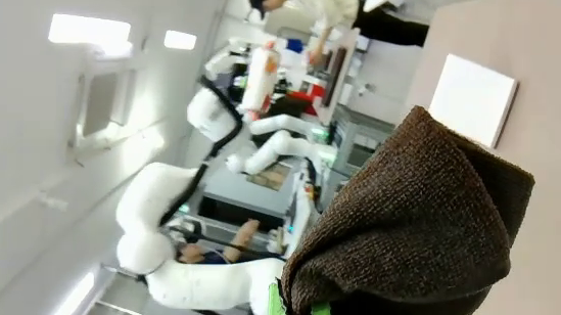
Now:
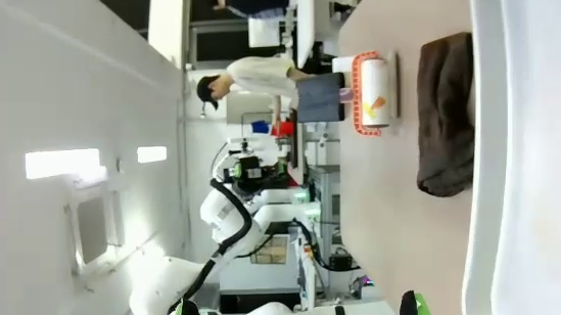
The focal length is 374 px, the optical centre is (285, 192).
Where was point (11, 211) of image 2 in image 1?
[23, 71]
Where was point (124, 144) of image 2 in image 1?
[155, 25]
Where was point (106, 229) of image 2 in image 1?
[113, 106]
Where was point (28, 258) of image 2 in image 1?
[27, 122]
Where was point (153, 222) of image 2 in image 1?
[161, 109]
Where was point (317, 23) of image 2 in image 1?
out of view
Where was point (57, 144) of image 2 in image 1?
[89, 11]
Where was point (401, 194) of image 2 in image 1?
hidden
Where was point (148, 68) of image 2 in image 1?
out of view
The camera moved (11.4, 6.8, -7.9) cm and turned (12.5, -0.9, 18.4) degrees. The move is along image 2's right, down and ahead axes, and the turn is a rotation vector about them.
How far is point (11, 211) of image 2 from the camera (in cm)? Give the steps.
Match in image 1: (23, 71)
Lens distortion: too large to triangulate
Estimated depth ≈ 175.8 cm
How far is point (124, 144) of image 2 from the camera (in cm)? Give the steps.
Match in image 1: (155, 25)
Lens distortion: too large to triangulate
Estimated depth ≈ 349.0 cm
